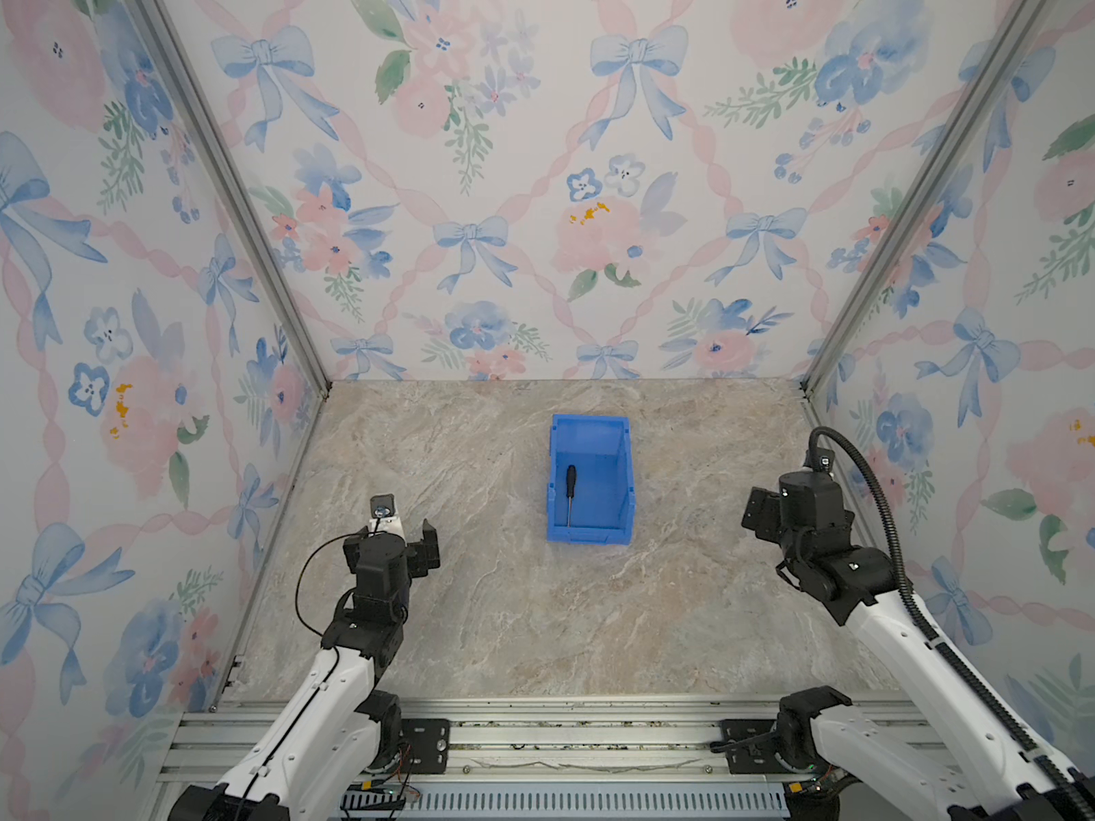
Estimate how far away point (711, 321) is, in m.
1.124
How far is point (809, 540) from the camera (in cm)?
58.8
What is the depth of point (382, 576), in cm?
62.5
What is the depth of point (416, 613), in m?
0.884
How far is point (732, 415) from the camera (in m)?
1.167
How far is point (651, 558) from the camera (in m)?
0.951
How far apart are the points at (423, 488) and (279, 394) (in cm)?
37.5
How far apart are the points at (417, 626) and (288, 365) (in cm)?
63.9
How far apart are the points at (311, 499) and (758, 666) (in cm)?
87.8
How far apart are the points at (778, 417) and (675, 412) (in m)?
0.230
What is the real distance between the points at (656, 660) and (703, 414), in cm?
56.3
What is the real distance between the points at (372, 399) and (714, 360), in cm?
81.5
